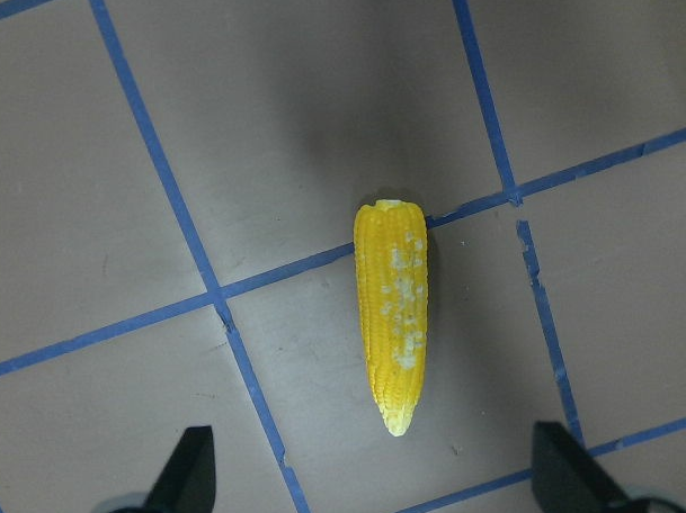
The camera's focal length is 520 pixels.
left-right and up-down from the gripper axis to the corn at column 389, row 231:
0.027 metres to the right, 0.048 metres up
